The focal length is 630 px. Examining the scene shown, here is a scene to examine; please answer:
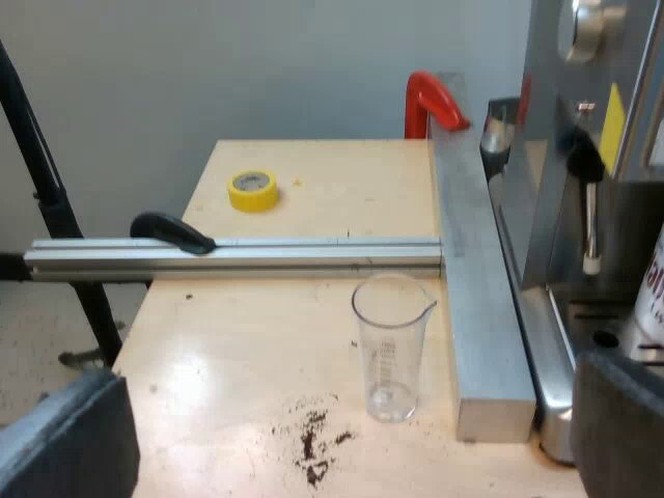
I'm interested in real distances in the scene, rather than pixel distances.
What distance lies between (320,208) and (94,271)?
0.798ft

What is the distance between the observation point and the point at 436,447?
462 millimetres

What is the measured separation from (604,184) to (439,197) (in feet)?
0.646

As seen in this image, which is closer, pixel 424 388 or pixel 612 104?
pixel 612 104

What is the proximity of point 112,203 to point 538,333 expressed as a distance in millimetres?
973

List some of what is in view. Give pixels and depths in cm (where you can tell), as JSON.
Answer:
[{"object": "wooden table", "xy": [258, 343], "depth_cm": 55.2}, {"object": "clear measuring glass", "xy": [392, 348]}, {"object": "red clamp", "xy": [432, 102], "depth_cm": 74.2}, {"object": "black-handled clamp", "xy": [171, 231], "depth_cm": 62.4}, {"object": "thick metal bar", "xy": [472, 291], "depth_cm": 51.7}, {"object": "thin metal rail", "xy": [239, 255], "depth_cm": 61.5}]

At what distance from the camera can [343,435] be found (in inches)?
18.69

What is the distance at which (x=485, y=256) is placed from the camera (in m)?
0.550

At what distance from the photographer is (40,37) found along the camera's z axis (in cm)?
102.7

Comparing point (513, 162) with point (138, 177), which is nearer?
point (513, 162)

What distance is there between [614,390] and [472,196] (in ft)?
1.754

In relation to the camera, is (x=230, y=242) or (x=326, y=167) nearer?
(x=230, y=242)

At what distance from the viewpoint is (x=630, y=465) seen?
0.098 metres

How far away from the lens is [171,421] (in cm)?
49.3

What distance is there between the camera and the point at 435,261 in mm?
588

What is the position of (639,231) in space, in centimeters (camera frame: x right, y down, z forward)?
(22.0, -2.4, 46.6)

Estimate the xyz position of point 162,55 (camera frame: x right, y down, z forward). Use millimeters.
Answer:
(-284, -334, 1011)

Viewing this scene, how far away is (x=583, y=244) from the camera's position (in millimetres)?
481
